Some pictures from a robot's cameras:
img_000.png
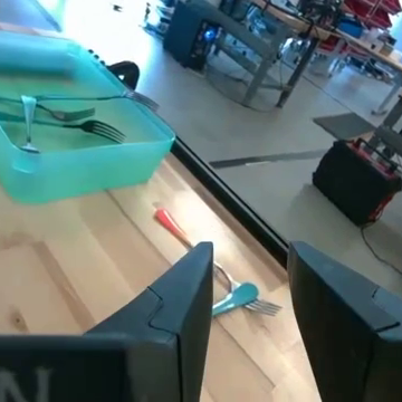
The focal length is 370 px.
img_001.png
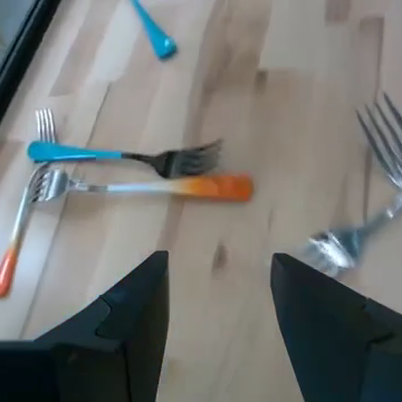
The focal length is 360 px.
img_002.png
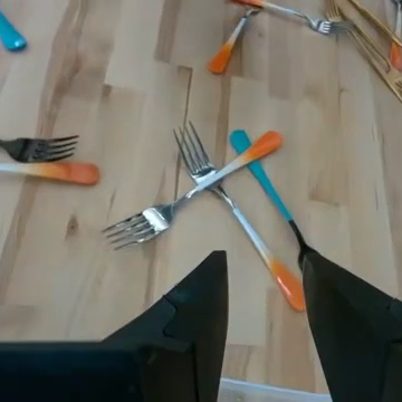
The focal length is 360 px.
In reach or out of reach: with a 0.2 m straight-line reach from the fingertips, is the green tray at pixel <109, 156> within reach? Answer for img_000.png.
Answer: no
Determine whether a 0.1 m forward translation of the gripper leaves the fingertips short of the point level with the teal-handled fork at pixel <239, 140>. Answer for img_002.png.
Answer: yes
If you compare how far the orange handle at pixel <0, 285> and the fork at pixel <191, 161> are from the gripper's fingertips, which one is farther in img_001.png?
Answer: the orange handle
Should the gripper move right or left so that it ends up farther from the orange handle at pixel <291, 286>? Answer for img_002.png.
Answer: left
